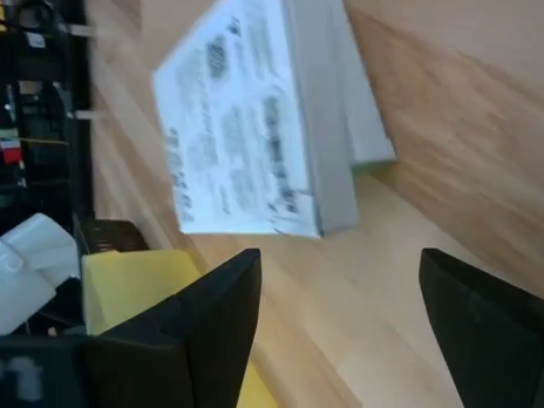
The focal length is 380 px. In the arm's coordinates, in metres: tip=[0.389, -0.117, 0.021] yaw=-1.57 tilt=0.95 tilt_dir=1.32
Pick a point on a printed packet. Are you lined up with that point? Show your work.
Printed packet: at (247, 126)
Going straight down, the gripper lands at: (406, 250)
Gap right in the picture ≈ -0.036 m
Gap up in the picture ≈ 0.041 m
Picture right, in the arm's axes = (cos(yaw), sin(yaw)) = (cos(-1.57), sin(-1.57)) = (0.001, -1.000)
Picture up, in the arm's axes = (-sin(yaw), cos(yaw)) = (1.000, 0.001)
Move = gap right * picture right + gap up * picture up = -0.036 * (0.001, -1.000) + 0.041 * (1.000, 0.001) = (0.041, 0.036) m
Goal = tip + move = (0.389, -0.117) + (0.041, 0.036) = (0.430, -0.081) m
Distance to move = sqrt(0.041^2 + 0.036^2) = 0.055 m
Lined up (within 0.02 m)? 0.055 >= 0.02, so no
